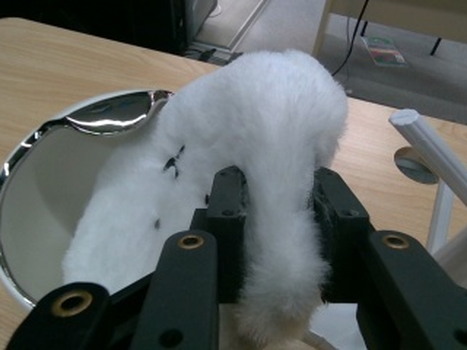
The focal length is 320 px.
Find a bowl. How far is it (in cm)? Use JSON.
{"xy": [35, 203], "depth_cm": 15.3}
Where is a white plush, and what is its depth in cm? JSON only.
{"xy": [261, 146], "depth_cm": 9.4}
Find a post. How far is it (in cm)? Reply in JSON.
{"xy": [444, 168], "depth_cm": 9.8}
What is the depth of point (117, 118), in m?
0.146
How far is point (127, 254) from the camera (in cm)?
12.6
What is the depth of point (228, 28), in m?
1.667
